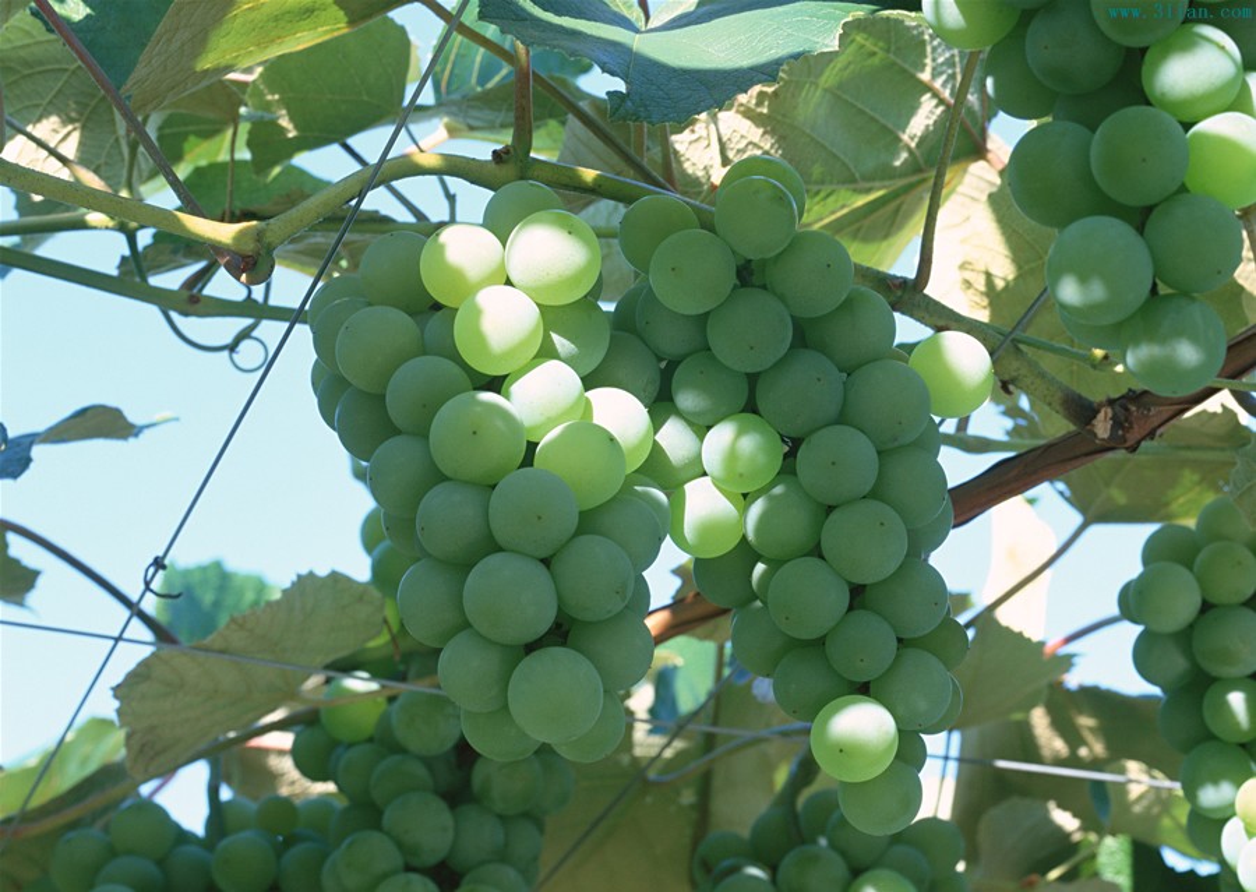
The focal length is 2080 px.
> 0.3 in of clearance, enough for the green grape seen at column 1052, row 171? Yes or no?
No
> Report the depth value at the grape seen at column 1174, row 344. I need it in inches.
16.7 in
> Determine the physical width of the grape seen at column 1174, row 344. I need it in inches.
0.8 in
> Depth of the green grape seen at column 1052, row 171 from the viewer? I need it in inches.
17.4 in
